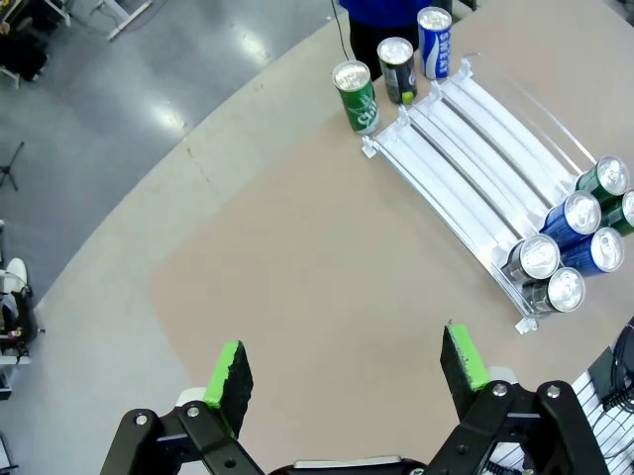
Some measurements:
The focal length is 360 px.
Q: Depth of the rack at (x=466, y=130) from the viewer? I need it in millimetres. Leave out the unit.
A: 529
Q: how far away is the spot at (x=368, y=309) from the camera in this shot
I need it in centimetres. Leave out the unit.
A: 52.4
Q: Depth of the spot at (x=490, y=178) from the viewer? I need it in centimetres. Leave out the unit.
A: 50.5
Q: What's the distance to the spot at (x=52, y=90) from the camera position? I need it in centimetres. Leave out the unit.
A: 237.8
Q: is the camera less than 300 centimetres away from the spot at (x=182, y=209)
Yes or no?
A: Yes
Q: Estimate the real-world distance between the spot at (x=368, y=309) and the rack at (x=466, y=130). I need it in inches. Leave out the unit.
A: 12.9
